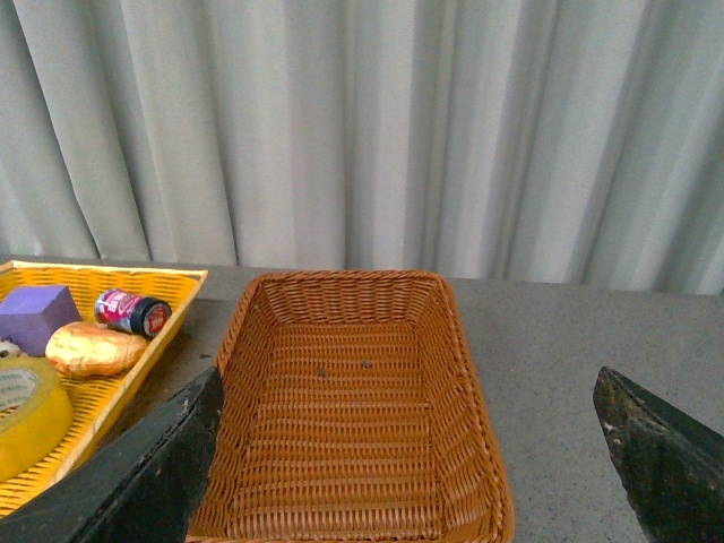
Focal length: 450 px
### The brown basket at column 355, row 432, left of the hand or right of it?
Left, judging by the image.

### 0.4 meters forward along the gripper axis — would that still leave it short of the brown basket? True or false?
false

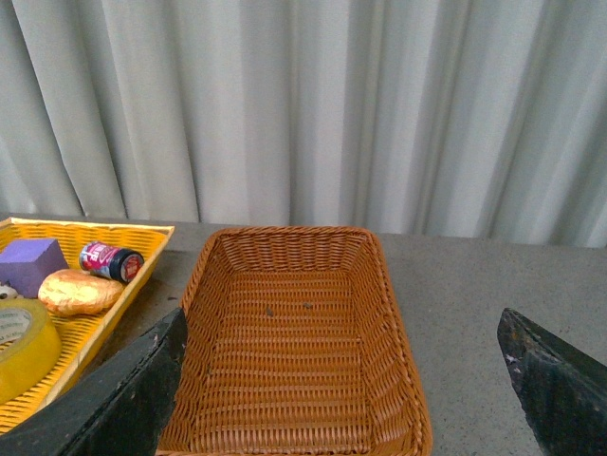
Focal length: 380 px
### The brown basket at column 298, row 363, left of the hand or right of it?
Left, judging by the image.

### 0.1 meters forward along the gripper axis — would that still leave it short of the brown basket? True or false?
true

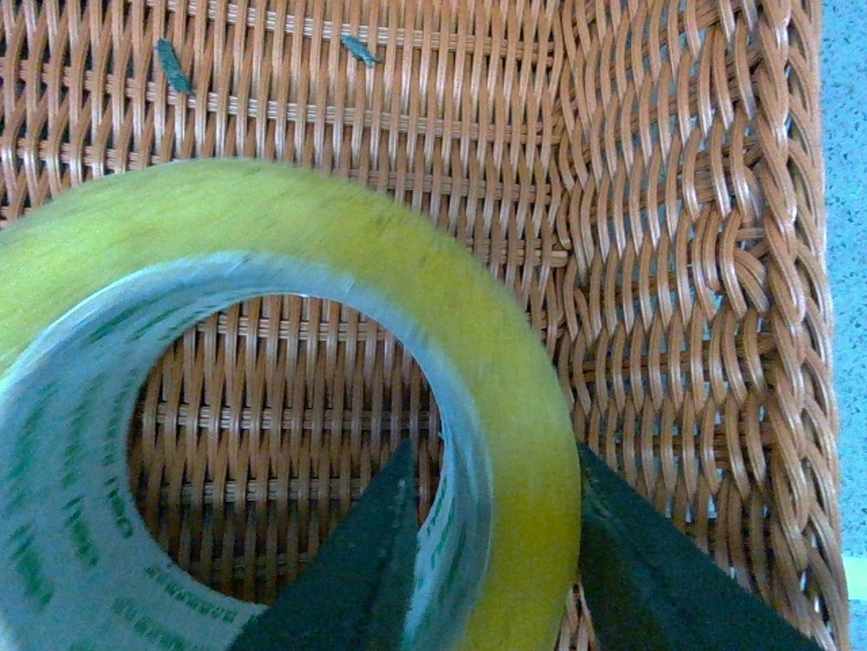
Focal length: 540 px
### The tape, left of the hand or right of it?
Left, judging by the image.

### 0.1 meters forward along the gripper axis — would that still leave it short of the brown basket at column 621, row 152? True or false?
false

